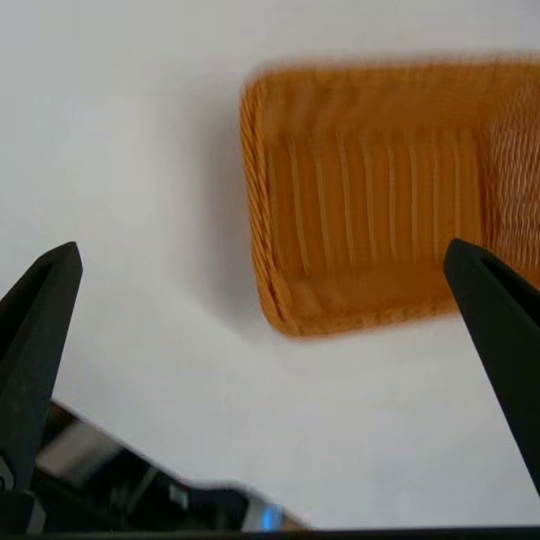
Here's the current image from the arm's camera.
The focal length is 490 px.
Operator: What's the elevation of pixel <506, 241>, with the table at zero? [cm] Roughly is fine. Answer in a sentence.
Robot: Its height is 3 cm.
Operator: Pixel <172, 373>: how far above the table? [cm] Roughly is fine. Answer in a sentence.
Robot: It's 0 cm up.
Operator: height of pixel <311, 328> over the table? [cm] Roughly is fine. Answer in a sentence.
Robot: It's 9 cm up.
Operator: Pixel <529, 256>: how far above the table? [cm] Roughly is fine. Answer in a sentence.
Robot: It's 5 cm up.
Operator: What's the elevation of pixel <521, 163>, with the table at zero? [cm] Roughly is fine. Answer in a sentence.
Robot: It's 5 cm up.
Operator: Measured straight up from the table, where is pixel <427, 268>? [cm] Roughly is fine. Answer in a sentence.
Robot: It's 2 cm up.
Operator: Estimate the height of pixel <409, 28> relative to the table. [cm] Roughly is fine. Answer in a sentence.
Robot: It's 0 cm up.
